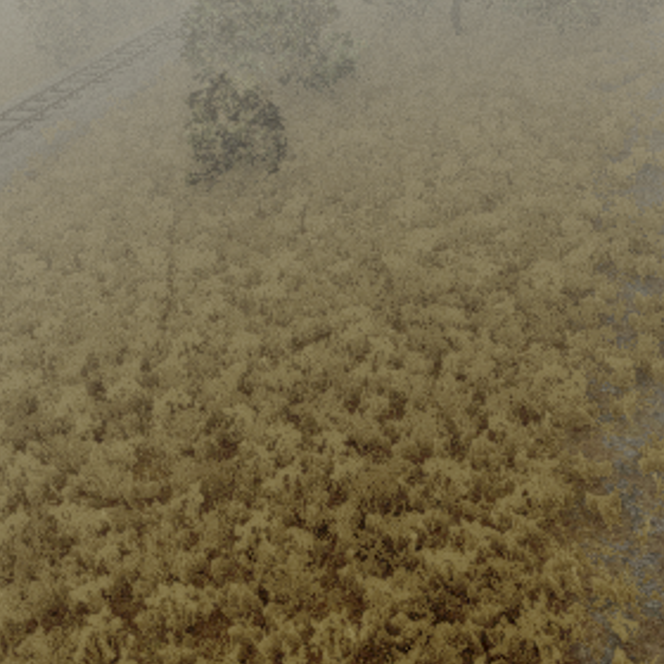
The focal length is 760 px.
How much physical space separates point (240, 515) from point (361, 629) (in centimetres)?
243

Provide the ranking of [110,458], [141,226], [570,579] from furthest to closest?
[141,226], [110,458], [570,579]

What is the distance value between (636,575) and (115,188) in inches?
587

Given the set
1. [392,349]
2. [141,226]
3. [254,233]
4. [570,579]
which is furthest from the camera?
[141,226]

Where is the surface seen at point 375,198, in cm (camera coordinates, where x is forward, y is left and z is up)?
(1836, -104, 335)

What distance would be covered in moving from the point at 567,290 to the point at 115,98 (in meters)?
19.3

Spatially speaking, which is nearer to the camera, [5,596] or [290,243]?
[5,596]

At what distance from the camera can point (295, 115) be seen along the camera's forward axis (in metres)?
22.6

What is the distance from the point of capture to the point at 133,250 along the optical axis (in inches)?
680

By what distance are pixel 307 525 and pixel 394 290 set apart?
5.86m

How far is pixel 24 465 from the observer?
1188 cm

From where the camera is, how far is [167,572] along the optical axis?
386 inches

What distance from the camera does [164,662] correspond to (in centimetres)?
917

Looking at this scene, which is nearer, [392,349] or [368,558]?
[368,558]

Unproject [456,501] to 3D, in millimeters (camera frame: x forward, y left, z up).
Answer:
(11082, -1653, -2192)

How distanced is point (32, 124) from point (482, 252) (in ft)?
56.2

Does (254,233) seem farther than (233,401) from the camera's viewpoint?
Yes

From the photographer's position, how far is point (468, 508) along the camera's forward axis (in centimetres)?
1083

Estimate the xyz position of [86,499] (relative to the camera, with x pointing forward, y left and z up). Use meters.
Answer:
(11.60, 3.65, -2.37)

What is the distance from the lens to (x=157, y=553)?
10850 mm

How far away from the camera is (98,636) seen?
9.30 m

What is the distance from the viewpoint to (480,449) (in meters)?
11.5

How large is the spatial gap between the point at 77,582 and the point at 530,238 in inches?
398
